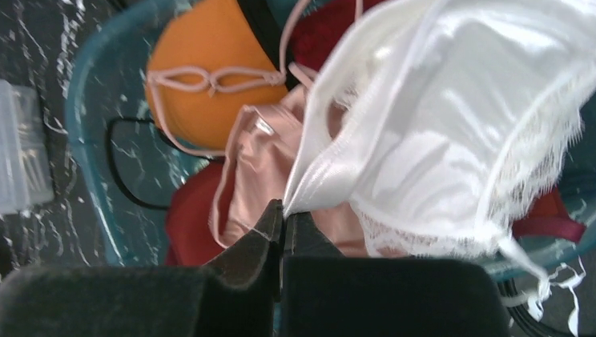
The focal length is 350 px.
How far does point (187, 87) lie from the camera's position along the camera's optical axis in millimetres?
243

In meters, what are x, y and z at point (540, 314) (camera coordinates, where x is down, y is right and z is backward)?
(0.117, 0.194, -0.272)

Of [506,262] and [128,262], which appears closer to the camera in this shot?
[506,262]

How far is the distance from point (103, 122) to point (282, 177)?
159 millimetres

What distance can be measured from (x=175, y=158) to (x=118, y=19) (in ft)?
0.45

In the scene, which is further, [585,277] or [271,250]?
[585,277]

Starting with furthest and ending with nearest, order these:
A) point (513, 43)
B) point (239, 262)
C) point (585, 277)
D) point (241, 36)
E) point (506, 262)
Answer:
1. point (585, 277)
2. point (241, 36)
3. point (506, 262)
4. point (513, 43)
5. point (239, 262)

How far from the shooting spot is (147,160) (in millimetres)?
359

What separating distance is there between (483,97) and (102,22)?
0.38m

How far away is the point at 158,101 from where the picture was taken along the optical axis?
0.26 m

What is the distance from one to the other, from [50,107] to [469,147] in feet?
1.40

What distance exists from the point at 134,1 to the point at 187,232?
0.787 ft

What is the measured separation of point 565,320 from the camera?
0.878ft

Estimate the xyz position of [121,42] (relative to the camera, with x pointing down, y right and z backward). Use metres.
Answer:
(-0.096, -0.134, -0.263)

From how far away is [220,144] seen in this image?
0.28 meters

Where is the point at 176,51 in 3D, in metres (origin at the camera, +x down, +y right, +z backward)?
(-0.083, -0.087, -0.248)

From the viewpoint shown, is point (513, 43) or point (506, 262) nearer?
point (513, 43)

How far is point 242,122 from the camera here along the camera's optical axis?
246mm

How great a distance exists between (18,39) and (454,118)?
1.537 feet

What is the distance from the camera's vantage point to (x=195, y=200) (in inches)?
11.62

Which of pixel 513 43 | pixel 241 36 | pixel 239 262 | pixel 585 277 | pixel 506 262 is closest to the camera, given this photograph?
pixel 239 262

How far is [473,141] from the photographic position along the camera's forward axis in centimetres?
14.7

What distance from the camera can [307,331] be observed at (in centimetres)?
3.0
